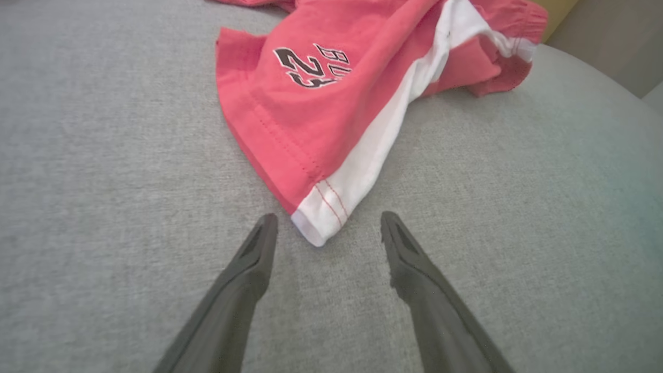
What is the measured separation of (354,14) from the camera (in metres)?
0.205

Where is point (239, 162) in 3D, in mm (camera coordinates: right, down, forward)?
(-45, -12, 128)

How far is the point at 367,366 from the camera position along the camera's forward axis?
0.317ft

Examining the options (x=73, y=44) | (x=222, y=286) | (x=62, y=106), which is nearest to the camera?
(x=222, y=286)

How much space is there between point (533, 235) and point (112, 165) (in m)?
0.223

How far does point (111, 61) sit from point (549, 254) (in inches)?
11.01

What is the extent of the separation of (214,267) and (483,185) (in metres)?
0.156

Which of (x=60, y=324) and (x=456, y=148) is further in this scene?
(x=456, y=148)

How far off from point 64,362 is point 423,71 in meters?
0.214

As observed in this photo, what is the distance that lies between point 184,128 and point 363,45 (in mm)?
135

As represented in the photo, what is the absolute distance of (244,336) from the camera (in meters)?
0.069

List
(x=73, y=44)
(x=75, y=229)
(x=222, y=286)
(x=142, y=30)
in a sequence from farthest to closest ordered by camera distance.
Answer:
(x=142, y=30)
(x=73, y=44)
(x=75, y=229)
(x=222, y=286)

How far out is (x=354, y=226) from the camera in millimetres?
124

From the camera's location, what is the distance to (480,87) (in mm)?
212

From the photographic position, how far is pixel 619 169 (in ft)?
0.728

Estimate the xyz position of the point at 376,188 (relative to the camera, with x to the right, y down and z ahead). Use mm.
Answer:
(24, 1, 140)

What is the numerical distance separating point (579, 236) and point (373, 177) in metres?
0.149

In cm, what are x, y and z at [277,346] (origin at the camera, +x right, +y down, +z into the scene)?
(-2.0, 5.9, 9.2)

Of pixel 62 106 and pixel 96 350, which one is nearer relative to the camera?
pixel 96 350

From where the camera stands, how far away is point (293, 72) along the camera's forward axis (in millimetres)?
142

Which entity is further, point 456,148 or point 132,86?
point 456,148

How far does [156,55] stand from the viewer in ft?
0.528

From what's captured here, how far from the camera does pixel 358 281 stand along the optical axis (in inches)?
4.39
